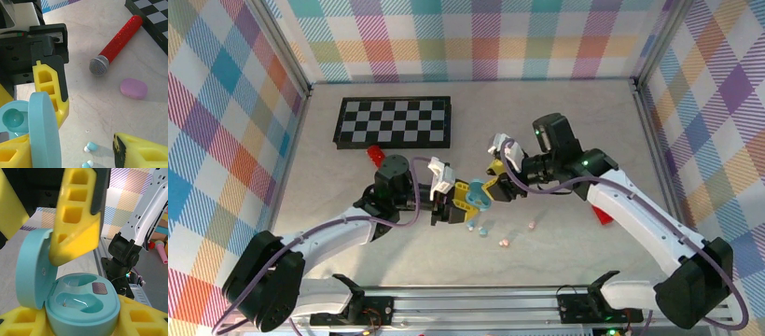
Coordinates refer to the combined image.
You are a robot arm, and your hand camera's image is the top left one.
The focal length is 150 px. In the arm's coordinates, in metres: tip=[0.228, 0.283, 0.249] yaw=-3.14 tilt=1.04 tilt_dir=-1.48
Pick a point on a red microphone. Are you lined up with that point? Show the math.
Red microphone: at (116, 44)
Spot straight below the gripper: (95, 167)
Gap right in the picture ≈ 0.080 m
Gap up in the picture ≈ 0.284 m
Picture right, in the arm's axes = (cos(yaw), sin(yaw)) = (cos(-3.14), sin(-3.14)) = (-1.000, -0.002)
Picture up, in the arm's axes = (-sin(yaw), cos(yaw)) = (0.002, -1.000)
Move = gap right × picture right + gap up × picture up = 0.080 × (-1.000, -0.002) + 0.284 × (0.002, -1.000) = (-0.079, -0.284) m
Goal = tip + move = (0.228, 0.283) + (-0.079, -0.284) = (0.149, -0.001) m
Distance to move = √((-0.079)² + (-0.284)²) = 0.295 m
Lined up (within 0.02 m)? 0.295 ≥ 0.02, so no
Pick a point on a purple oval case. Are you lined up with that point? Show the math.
Purple oval case: at (133, 87)
Spot straight below the gripper: (95, 167)
Gap right in the picture ≈ 0.097 m
Gap up in the picture ≈ 0.155 m
Picture right, in the arm's axes = (cos(yaw), sin(yaw)) = (cos(-3.14), sin(-3.14)) = (-1.000, -0.002)
Picture up, in the arm's axes = (-sin(yaw), cos(yaw)) = (0.002, -1.000)
Move = gap right × picture right + gap up × picture up = 0.097 × (-1.000, -0.002) + 0.155 × (0.002, -1.000) = (-0.097, -0.155) m
Goal = tip + move = (0.228, 0.283) + (-0.097, -0.155) = (0.131, 0.128) m
Distance to move = √((-0.097)² + (-0.155)²) = 0.183 m
Lined up (within 0.02 m)? 0.183 ≥ 0.02, so no
